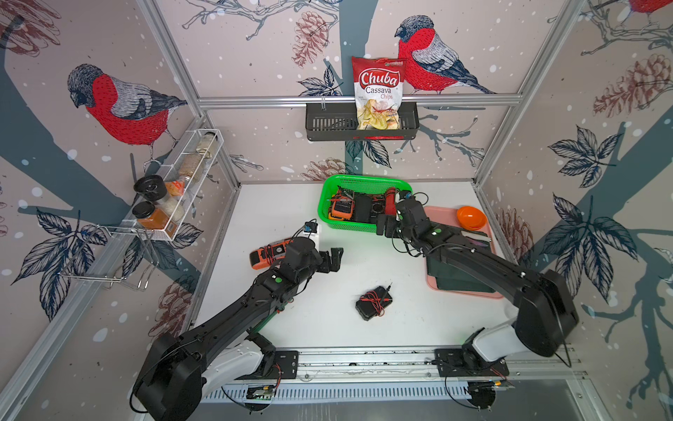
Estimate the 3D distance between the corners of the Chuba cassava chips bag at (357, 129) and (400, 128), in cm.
14.8
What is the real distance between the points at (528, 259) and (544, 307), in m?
0.645
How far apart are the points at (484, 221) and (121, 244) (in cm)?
117.3
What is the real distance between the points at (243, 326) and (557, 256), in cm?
94.6
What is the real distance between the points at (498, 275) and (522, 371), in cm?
48.6
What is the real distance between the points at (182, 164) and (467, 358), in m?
0.979
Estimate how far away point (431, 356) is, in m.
0.787
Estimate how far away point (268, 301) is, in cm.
54.6
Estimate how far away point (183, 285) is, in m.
0.889
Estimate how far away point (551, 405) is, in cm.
70.4
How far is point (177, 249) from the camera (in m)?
0.866
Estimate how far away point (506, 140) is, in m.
1.059
